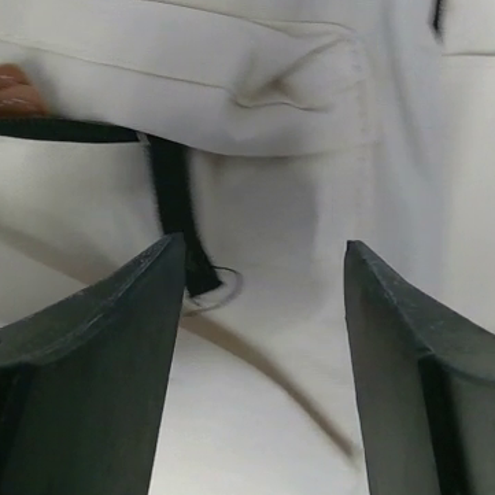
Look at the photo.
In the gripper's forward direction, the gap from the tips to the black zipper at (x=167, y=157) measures 2.7 cm.
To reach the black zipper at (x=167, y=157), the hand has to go left.
